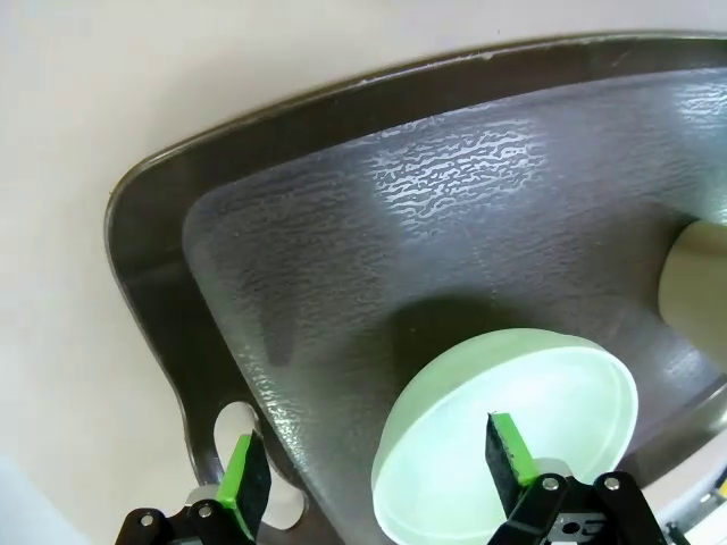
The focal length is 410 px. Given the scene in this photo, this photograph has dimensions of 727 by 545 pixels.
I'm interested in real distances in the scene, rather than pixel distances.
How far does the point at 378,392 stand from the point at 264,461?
64 mm

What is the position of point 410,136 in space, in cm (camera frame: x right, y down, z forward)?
(1.9, -5.0, 13.8)

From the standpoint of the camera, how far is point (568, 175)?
154 millimetres

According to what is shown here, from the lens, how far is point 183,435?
0.167m

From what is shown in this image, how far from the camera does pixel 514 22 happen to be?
12.8 cm

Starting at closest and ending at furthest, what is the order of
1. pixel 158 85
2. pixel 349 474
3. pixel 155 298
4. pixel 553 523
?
pixel 553 523
pixel 158 85
pixel 155 298
pixel 349 474

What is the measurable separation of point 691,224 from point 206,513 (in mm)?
261

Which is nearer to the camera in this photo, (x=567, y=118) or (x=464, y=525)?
(x=567, y=118)

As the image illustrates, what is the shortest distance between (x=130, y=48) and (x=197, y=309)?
0.099 m

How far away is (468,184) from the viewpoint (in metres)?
0.148

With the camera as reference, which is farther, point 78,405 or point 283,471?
point 283,471

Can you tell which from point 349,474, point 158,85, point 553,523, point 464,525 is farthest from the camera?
point 349,474

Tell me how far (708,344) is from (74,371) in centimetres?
29.8

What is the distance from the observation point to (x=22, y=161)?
0.113m

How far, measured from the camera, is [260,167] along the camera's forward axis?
0.438 ft

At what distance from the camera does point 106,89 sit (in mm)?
113

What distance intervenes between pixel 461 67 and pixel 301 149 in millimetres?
65

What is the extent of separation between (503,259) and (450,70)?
7.8 centimetres

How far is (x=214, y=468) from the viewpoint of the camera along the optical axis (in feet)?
0.580

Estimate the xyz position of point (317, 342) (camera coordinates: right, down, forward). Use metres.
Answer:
(-0.016, 0.024, 0.163)

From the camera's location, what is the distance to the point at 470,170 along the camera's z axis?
5.75 inches

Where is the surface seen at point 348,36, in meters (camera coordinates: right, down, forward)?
(-0.003, -0.083, 0.123)

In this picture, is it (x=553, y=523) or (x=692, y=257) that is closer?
(x=553, y=523)
